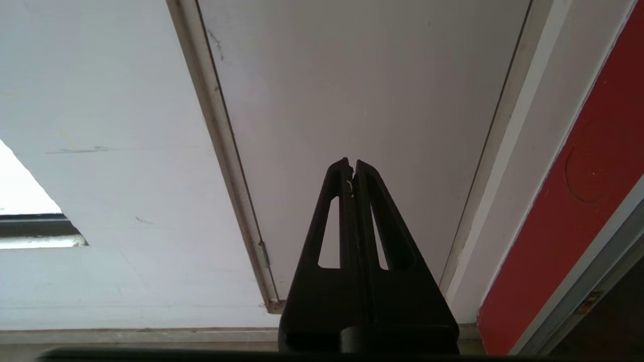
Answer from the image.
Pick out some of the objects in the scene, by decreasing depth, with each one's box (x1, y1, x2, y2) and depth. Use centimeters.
1. window: [0, 141, 87, 249], 89.3 cm
2. white door: [200, 0, 528, 299], 58.6 cm
3. red panel: [477, 2, 644, 354], 52.2 cm

